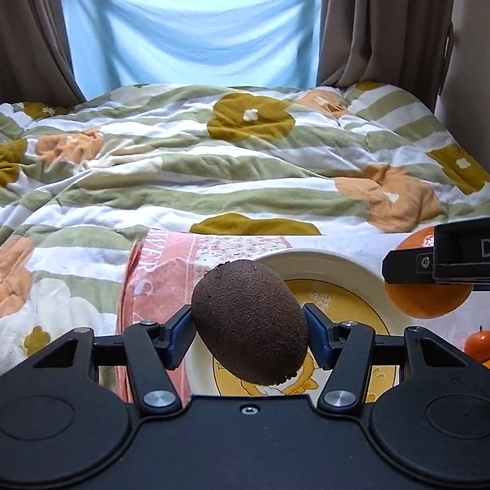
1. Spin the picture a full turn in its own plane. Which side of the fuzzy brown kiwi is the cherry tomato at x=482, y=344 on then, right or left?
Right.
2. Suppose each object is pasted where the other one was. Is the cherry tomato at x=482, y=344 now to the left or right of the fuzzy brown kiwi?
Left.
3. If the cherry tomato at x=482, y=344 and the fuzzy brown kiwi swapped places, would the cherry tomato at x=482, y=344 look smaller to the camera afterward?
No.
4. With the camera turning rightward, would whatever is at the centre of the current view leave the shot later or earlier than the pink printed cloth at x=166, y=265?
Later.
